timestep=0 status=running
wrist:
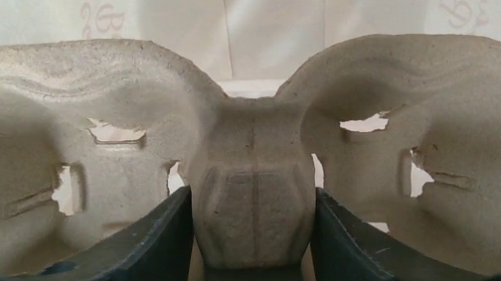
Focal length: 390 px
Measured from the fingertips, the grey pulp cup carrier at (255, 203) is 4.2 centimeters away.
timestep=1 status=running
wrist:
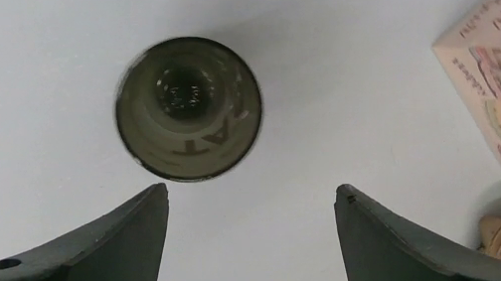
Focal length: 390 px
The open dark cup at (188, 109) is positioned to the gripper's left.
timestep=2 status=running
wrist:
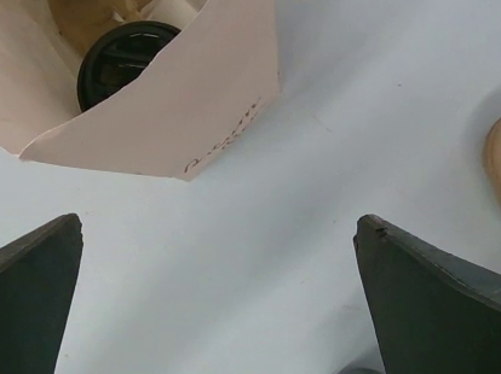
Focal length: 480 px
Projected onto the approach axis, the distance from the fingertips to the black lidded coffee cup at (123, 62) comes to 16.8 centimeters.
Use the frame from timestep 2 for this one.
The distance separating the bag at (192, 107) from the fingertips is 9.6 centimeters.
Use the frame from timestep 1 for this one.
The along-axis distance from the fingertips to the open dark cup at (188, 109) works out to 14.5 centimeters.
